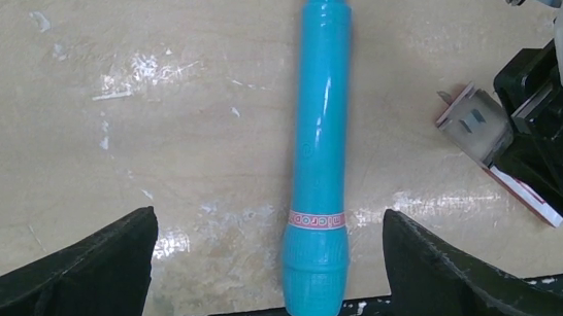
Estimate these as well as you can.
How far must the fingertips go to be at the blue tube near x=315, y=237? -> ~13.1 centimetres
